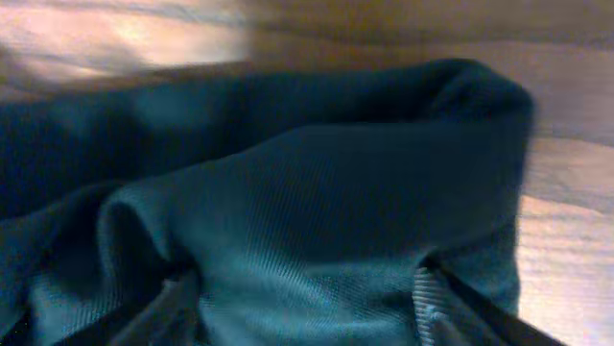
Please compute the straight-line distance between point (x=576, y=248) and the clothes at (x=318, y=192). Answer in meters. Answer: 0.097
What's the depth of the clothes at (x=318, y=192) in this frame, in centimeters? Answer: 8.1
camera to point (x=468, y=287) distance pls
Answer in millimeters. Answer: 72
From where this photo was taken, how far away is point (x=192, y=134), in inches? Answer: 4.0
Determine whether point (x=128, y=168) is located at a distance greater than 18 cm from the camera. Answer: nope
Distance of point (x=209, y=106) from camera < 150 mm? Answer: yep
